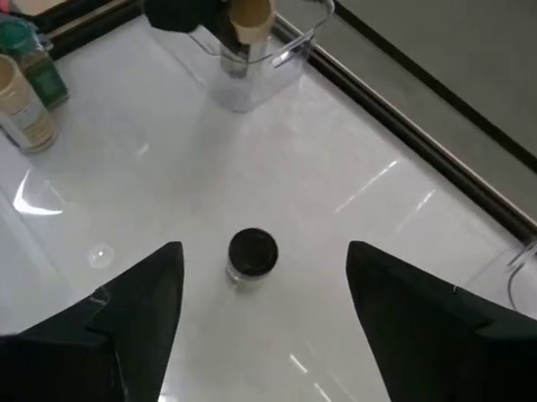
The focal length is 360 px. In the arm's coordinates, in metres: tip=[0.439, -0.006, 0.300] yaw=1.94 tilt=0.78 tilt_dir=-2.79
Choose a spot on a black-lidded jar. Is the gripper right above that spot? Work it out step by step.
Black-lidded jar: pixel (251, 256)
Where the gripper would land: (243, 335)
Offset right in the picture ≈ 0.003 m
Offset up in the picture ≈ 0.059 m
Picture right, in the arm's axes = (cos(yaw), sin(yaw)) = (cos(1.94), sin(1.94)) = (-0.361, 0.933)
Picture up, in the arm's axes = (-sin(yaw), cos(yaw)) = (-0.933, -0.361)
Move = offset right · picture right + offset up · picture up = 0.003 · (-0.361, 0.933) + 0.059 · (-0.933, -0.361) = (-0.056, -0.018) m
New position = tip + move = (0.439, -0.006) + (-0.056, -0.018) = (0.383, -0.024) m
Distance to move = √((-0.056)² + (-0.018)²) = 0.059 m
Lined up (within 0.02 m)? 0.059 ≥ 0.02, so no
